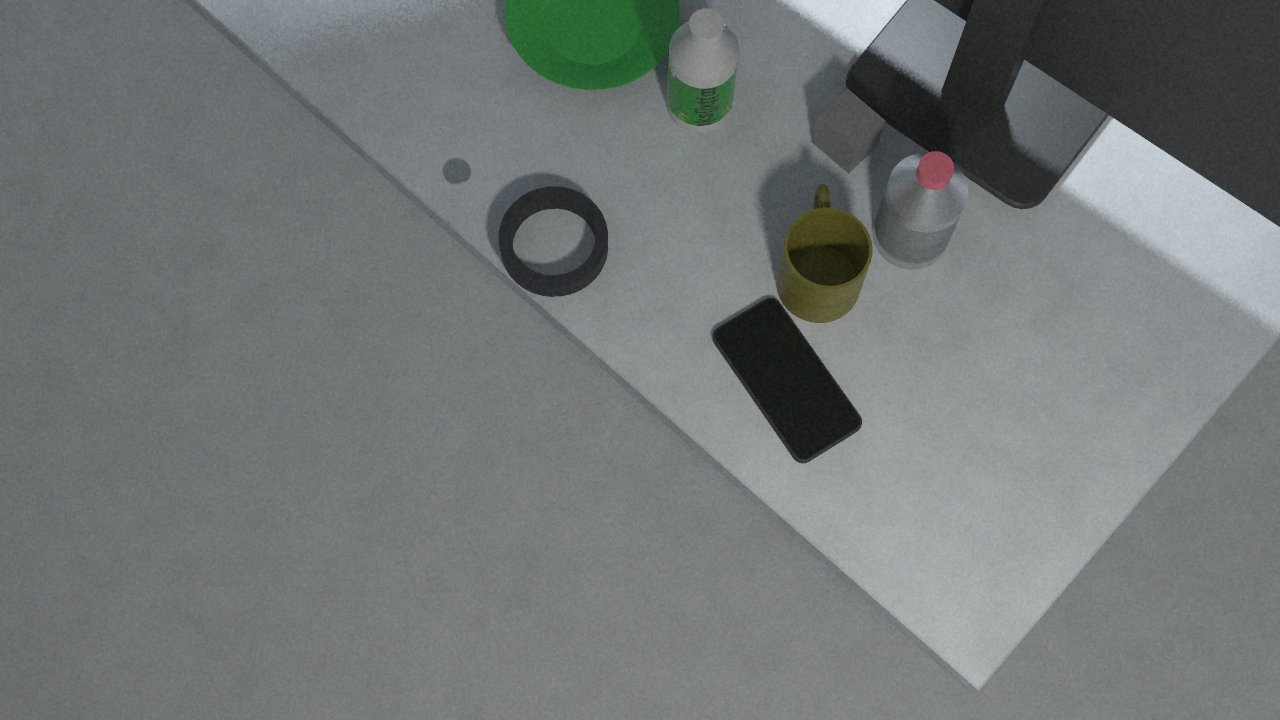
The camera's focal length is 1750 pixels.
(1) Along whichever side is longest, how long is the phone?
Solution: About 0.15 metres, I think.
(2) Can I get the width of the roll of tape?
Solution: It's about 0.10 metres across.
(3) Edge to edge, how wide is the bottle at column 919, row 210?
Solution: Best guess: 0.07 metres.
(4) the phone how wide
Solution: roughly 0.07 metres
